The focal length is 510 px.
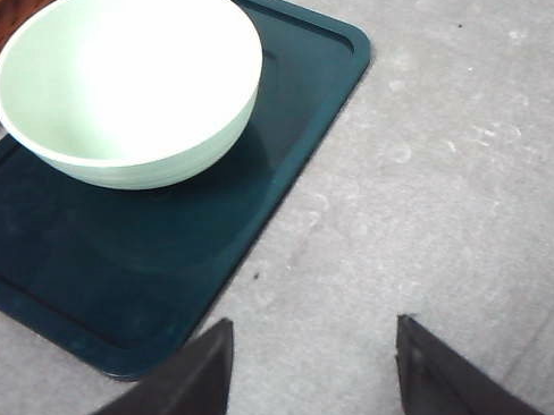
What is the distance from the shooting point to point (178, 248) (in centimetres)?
27.8

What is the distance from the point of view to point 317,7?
1.251ft

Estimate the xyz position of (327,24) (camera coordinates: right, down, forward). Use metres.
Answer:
(0.035, -0.128, 0.359)

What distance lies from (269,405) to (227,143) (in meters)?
0.129

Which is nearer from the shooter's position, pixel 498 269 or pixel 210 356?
pixel 210 356

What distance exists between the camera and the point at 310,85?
33.6 centimetres

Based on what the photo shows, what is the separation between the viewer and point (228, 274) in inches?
10.56

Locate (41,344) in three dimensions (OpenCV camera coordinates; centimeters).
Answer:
(-11.3, 6.6, 25.8)

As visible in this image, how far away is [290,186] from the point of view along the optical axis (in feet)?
0.981

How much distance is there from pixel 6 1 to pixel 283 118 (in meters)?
0.184

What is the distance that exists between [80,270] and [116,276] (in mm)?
19

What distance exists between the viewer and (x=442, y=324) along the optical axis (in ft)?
0.832

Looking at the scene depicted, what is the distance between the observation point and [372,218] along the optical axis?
287mm

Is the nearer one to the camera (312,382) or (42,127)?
(312,382)

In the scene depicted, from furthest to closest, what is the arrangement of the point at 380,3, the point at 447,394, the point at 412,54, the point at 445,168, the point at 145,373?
the point at 380,3, the point at 412,54, the point at 445,168, the point at 145,373, the point at 447,394

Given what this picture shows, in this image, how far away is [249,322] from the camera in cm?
25.9

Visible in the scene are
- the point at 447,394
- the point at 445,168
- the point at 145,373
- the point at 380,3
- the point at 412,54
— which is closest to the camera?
the point at 447,394

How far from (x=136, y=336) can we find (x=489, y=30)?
311mm

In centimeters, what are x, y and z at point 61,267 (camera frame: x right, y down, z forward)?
(-11.1, 3.1, 27.5)

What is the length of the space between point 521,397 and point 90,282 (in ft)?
0.716

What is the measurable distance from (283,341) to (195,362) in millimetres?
158

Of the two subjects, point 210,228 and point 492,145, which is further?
point 492,145

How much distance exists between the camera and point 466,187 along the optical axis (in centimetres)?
29.5
